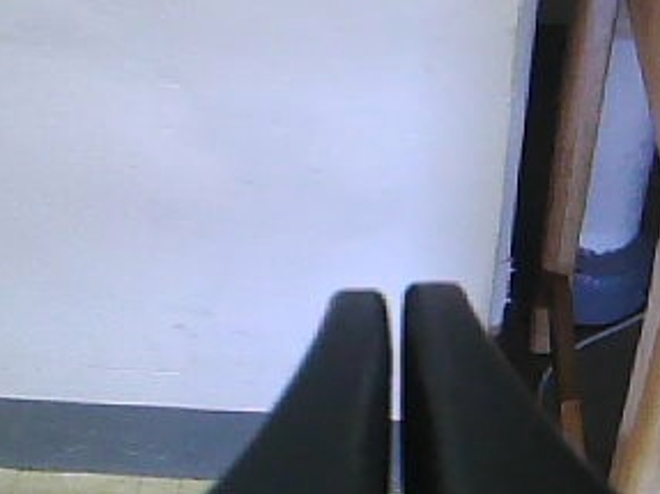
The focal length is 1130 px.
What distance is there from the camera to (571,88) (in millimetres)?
1067

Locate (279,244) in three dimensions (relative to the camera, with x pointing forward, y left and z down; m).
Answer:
(0.978, 0.043, -0.002)

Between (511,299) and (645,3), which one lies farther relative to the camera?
(511,299)

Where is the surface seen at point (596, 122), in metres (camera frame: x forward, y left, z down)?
(1.099, -0.261, -0.120)

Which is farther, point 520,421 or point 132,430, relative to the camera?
point 132,430

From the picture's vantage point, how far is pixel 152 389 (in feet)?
3.689

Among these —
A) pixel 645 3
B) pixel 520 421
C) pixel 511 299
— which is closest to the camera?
pixel 520 421

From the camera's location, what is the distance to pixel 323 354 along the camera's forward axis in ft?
0.340

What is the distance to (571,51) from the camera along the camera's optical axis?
104.5 cm

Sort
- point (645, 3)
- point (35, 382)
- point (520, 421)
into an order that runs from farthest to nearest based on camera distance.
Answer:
1. point (35, 382)
2. point (645, 3)
3. point (520, 421)

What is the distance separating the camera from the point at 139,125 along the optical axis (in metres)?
0.902

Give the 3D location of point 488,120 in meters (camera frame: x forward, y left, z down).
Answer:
(0.866, -0.122, -0.096)

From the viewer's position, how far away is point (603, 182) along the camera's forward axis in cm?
120.6

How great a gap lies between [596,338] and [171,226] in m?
0.566

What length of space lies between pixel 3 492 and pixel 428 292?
115.5 centimetres

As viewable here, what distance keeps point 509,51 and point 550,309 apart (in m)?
0.478

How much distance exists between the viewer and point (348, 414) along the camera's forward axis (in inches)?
3.65

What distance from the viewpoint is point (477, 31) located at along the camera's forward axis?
81.1cm

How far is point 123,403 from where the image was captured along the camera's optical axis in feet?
3.745

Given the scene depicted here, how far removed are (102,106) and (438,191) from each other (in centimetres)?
27.4

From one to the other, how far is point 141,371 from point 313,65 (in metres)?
0.397

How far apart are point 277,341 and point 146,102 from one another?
28.1cm

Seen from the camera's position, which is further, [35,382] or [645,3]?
[35,382]
